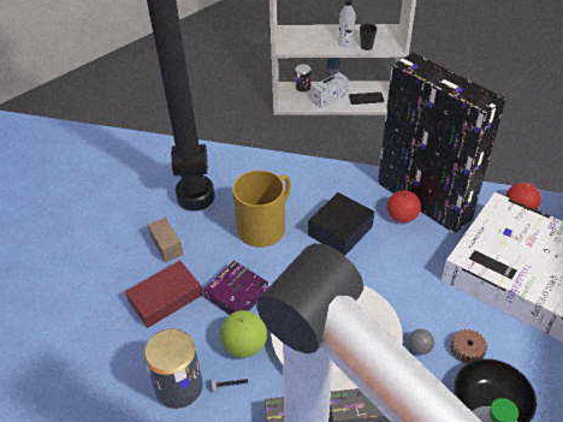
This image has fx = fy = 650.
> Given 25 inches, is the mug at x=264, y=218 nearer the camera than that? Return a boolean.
False
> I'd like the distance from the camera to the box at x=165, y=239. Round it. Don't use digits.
Forty-five inches.
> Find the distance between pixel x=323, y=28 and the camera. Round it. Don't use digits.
One hundred eleven inches.
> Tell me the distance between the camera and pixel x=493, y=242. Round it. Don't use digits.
Forty-four inches.
